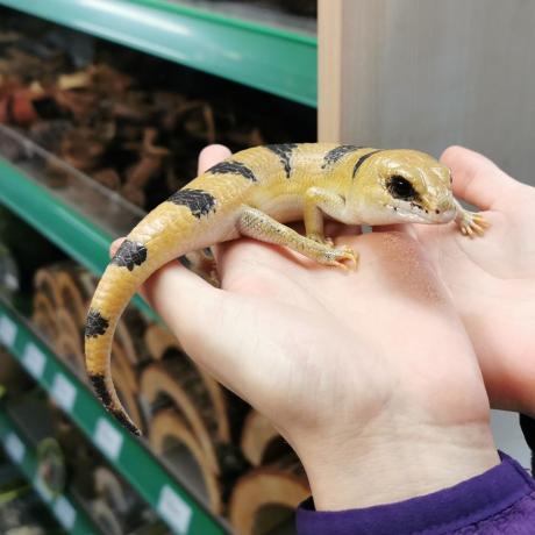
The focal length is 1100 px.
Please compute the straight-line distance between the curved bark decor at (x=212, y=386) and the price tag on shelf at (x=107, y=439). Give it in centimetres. 20.2 centimetres
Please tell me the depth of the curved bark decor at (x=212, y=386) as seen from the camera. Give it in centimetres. 102.5 centimetres
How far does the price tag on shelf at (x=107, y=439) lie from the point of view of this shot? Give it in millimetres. 1171 millimetres
